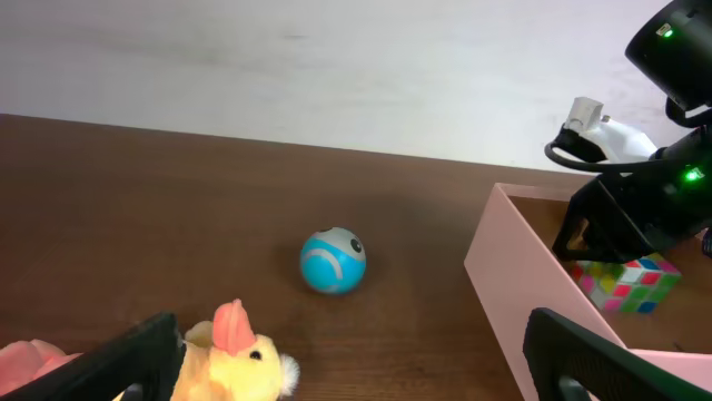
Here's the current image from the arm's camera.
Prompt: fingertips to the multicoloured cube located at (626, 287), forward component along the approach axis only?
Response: 0.202m

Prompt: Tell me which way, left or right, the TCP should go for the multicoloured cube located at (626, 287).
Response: right

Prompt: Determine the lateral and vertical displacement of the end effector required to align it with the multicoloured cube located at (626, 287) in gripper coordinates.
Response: right 0.259m and down 0.154m

